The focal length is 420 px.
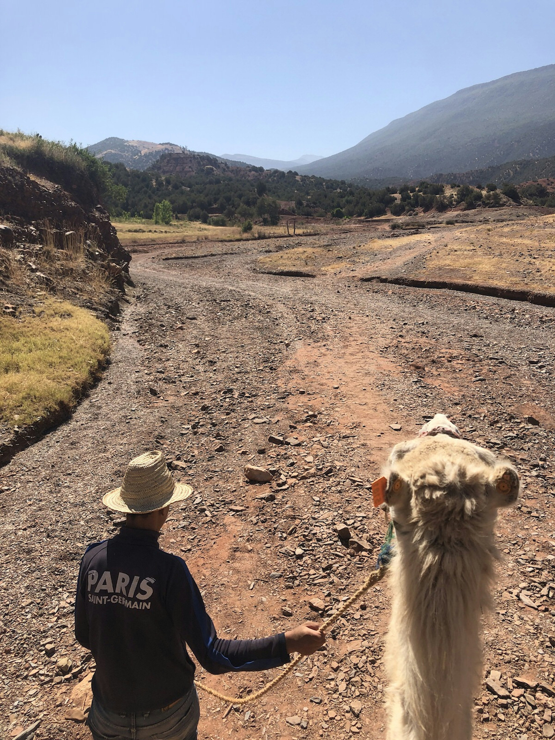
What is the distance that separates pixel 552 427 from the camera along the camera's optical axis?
649 cm

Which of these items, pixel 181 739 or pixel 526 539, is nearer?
pixel 181 739

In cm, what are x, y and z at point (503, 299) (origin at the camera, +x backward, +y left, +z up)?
(-1379, -739, 230)

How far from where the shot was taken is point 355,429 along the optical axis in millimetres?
6633

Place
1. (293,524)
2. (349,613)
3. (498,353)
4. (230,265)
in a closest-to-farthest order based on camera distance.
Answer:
(349,613), (293,524), (498,353), (230,265)

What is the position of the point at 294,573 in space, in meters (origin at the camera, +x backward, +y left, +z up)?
(-4.23, -0.17, -2.05)

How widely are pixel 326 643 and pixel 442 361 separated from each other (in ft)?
22.9

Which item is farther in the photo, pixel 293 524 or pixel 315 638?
pixel 293 524

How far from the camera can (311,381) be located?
28.3 feet

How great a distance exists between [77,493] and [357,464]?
400cm

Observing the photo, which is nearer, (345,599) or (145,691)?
(145,691)

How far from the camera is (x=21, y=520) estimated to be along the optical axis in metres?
5.55

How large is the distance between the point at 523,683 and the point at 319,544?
2.03 meters

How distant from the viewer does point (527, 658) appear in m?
3.23

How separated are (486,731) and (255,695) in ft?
5.61

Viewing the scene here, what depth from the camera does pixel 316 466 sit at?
230 inches

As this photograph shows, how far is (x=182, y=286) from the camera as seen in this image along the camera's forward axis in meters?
19.6

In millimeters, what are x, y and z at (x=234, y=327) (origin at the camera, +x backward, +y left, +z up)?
(-13219, 1365, 1342)

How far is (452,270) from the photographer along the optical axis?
17344 mm

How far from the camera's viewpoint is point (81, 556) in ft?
16.5

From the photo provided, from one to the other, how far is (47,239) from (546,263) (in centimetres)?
1931

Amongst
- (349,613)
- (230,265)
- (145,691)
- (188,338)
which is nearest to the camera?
(145,691)

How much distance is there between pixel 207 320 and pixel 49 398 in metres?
6.74
